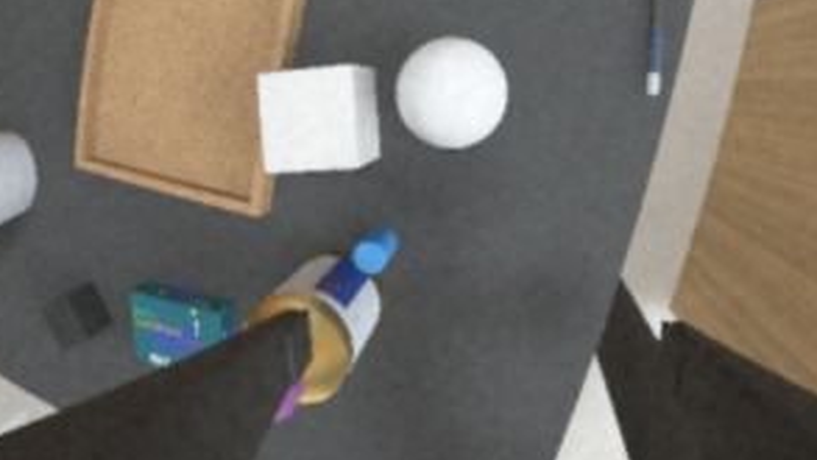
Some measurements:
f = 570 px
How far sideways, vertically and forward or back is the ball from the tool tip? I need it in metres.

Left by 0.02m, then up by 0.06m, then forward by 0.13m

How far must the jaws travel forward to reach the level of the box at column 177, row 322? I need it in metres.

0.16m

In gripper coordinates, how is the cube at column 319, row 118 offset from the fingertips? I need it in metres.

Left by 0.08m, then up by 0.05m, then forward by 0.13m

